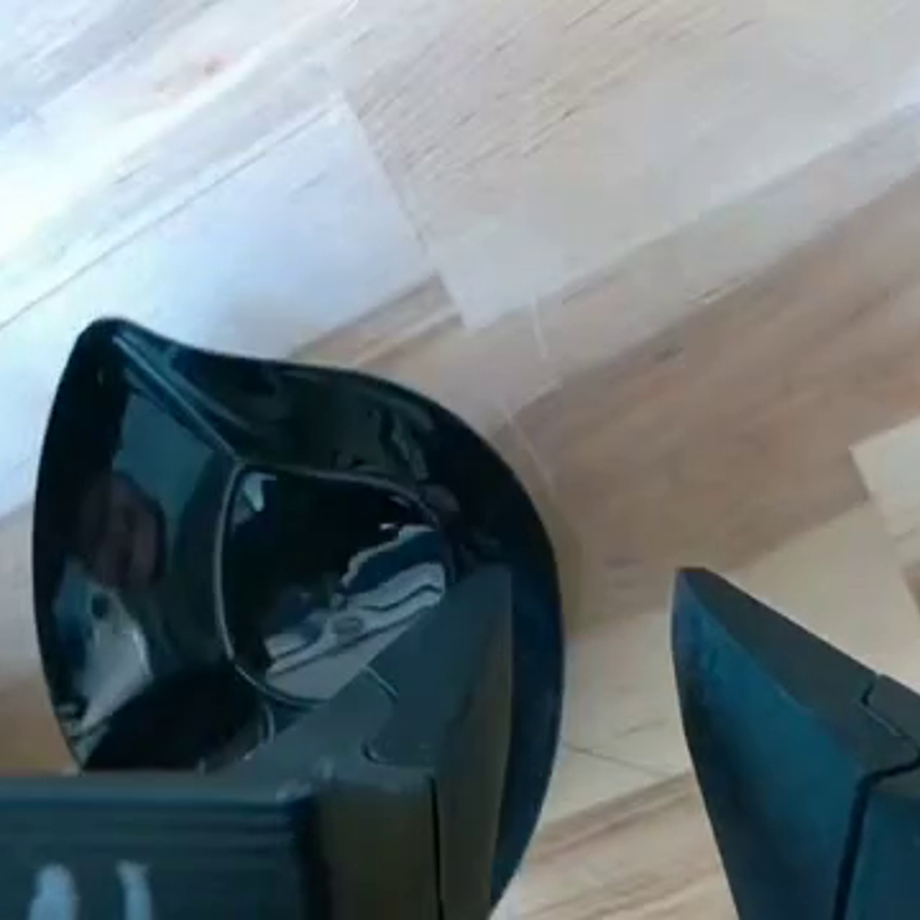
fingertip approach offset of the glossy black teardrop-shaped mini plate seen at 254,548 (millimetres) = 16
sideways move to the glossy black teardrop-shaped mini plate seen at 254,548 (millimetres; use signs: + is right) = -51
